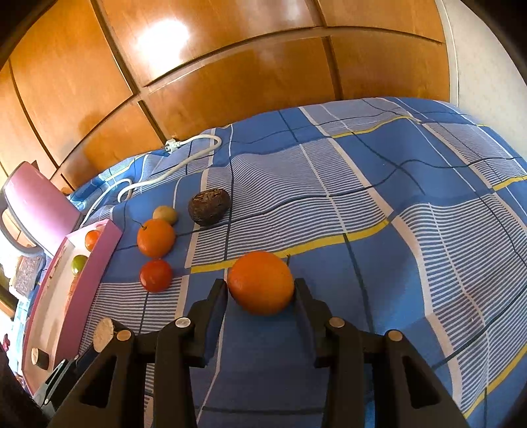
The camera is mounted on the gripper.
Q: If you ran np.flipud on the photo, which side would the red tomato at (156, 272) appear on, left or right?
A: left
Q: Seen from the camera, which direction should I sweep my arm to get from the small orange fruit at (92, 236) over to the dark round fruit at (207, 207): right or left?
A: right
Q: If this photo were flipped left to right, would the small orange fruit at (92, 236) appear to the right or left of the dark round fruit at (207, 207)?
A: right
